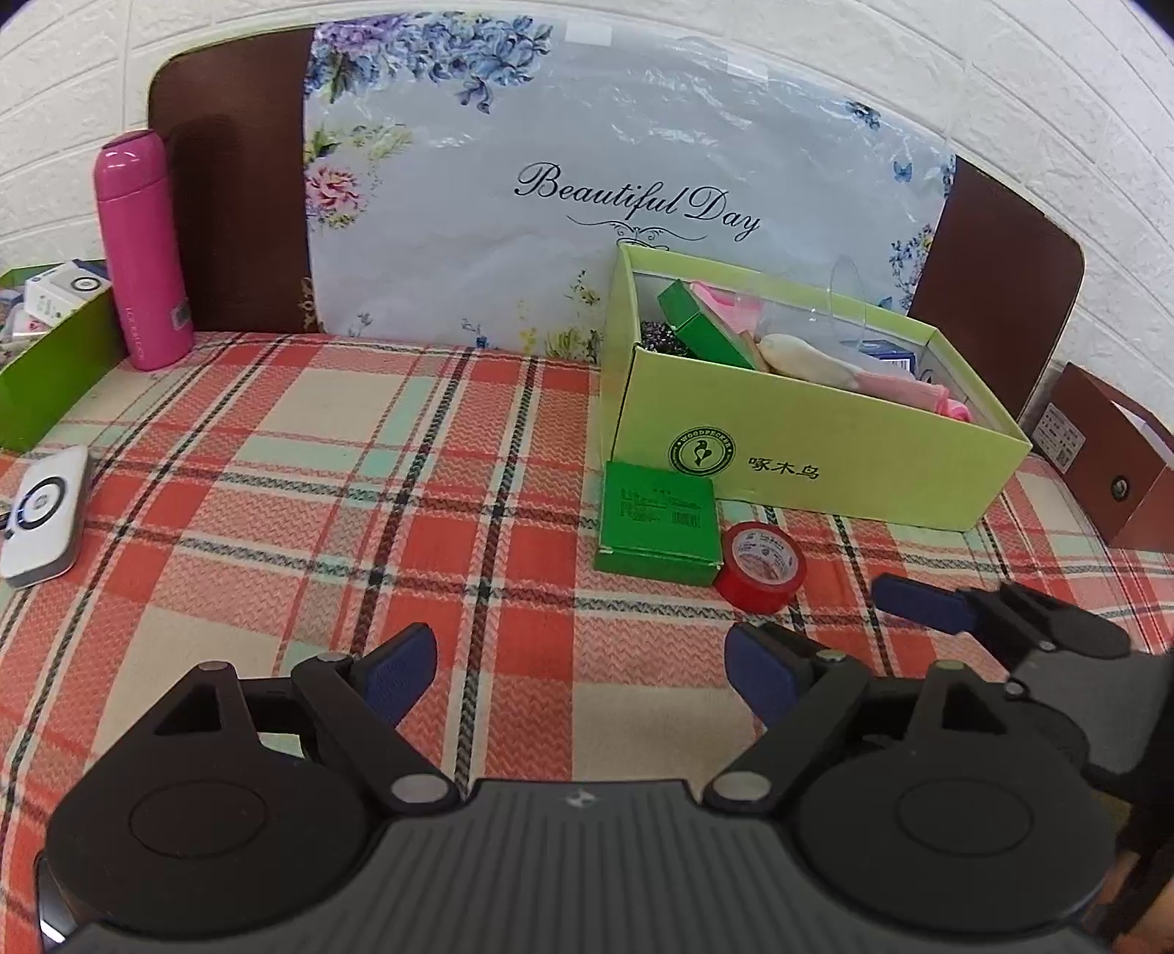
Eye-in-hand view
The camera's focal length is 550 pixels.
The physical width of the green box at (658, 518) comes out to 59 mm.
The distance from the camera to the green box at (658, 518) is 264 mm.
